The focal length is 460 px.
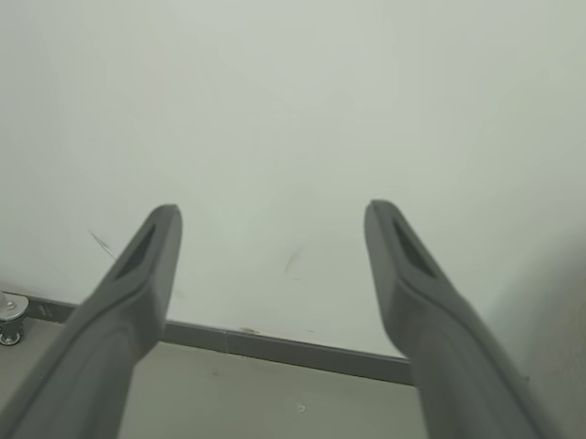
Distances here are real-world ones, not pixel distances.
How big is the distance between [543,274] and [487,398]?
483mm

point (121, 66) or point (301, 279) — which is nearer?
point (121, 66)

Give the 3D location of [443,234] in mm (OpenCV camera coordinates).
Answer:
(153, 14, 489)

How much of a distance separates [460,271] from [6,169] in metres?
0.563

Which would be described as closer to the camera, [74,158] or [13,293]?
[74,158]

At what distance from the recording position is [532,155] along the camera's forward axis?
0.419 m

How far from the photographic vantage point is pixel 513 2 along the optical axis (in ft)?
1.147

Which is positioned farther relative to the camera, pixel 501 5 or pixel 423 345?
pixel 501 5

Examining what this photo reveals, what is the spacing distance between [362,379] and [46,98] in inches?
21.15

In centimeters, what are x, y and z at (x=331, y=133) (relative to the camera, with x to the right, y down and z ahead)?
(3.8, -8.3, 44.7)

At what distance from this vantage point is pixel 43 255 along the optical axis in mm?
650

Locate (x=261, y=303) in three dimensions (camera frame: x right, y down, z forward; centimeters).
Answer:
(-4.0, 11.0, 61.3)

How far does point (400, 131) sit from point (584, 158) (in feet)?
0.501

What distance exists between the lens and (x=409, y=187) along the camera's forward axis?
1.522 ft

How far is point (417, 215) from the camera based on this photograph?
0.481m

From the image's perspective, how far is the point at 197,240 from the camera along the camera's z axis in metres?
0.569

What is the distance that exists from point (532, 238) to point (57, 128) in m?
0.517

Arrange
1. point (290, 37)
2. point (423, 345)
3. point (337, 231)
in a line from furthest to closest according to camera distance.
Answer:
1. point (337, 231)
2. point (290, 37)
3. point (423, 345)

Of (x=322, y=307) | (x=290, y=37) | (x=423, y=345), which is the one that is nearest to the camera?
(x=423, y=345)

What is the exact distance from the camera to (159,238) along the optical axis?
96mm

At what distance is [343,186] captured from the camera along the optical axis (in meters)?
0.478

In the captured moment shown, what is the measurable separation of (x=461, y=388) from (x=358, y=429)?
58.4 cm

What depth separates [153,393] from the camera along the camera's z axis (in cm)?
63.6
